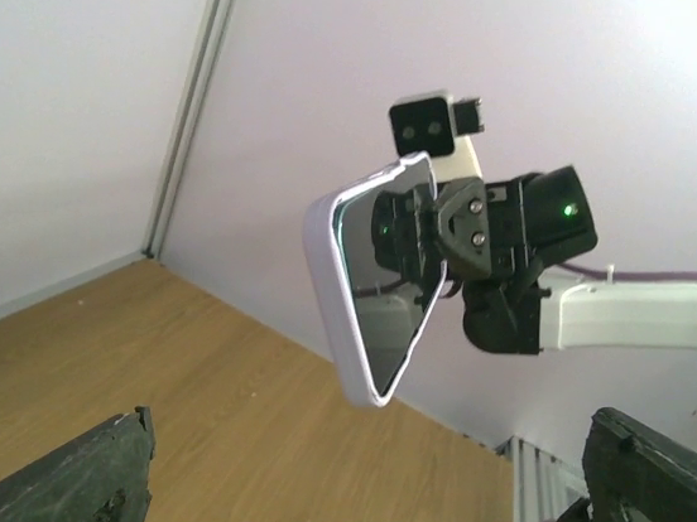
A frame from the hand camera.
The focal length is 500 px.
The camera depth at the spot at pixel (116,225) is 0.806 m.
The estimated depth of the spot at pixel (595,143) from the camera is 0.661 m.
Checking the spot at pixel (395,180) against the spot at pixel (634,238), the farther from the camera turns out to be the spot at pixel (634,238).
The z-distance from the camera to the spot at pixel (589,77) is 0.640 m.
The estimated depth of the spot at pixel (610,260) from the camera is 0.698 m.
As far as I can tell, the spot at pixel (682,202) is 0.651 m from the camera.
